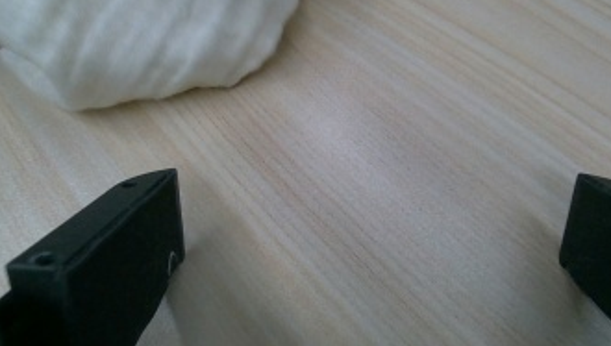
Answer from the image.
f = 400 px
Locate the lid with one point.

The camera can't see the lid from here.

Tell me the distance between the spot at pixel 187,256 and the spot at pixel 402,272. (Unit: millimetres)

approx 52 mm

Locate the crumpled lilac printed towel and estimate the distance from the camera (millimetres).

This photo doesn't show any crumpled lilac printed towel.

Compute the depth of the spot at pixel 321,224 in camera coordinates. (Unit: millimetres)

102 mm or so.

